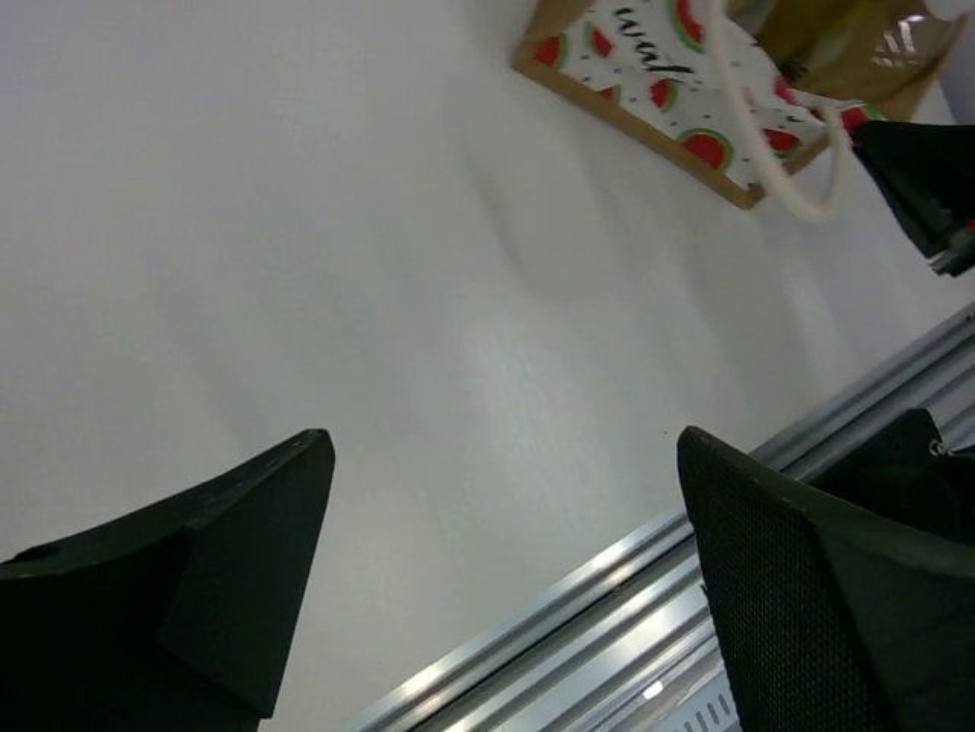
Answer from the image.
1. By how much, and which way, is the bag at (634,61) off to the side of the gripper? [cm] Format: JSON Positive means left.
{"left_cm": -8.5}
2. What's the forward offset of the bag at (634,61) from the fingertips along the tool axis? [cm] Format: JSON
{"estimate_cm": 31.2}
